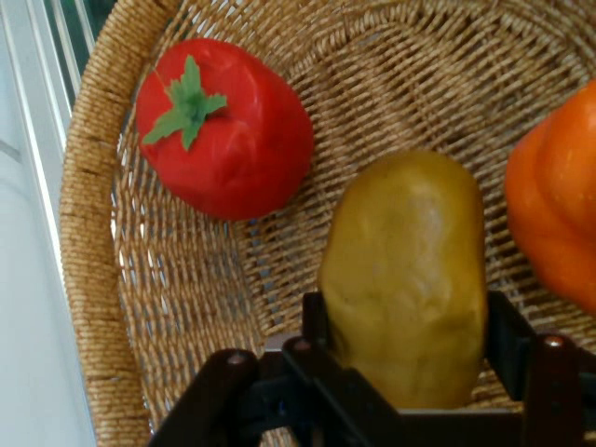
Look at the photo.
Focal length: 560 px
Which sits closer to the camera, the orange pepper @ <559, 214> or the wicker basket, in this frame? The orange pepper
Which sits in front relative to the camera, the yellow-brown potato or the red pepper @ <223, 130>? The yellow-brown potato
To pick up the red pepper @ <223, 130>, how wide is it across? About 7.7 centimeters
